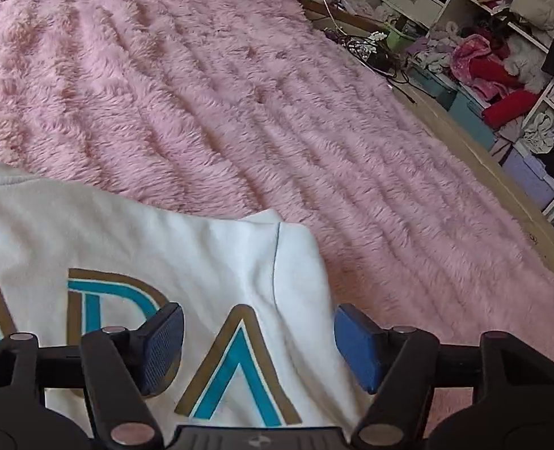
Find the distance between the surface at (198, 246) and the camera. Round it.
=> 29 cm
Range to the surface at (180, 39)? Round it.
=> 60 cm
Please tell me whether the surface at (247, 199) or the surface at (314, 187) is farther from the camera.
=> The surface at (314, 187)
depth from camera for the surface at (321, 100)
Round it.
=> 63 cm
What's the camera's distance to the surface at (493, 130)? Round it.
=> 180 cm
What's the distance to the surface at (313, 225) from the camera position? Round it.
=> 39 cm
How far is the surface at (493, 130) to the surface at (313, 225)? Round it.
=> 178 cm
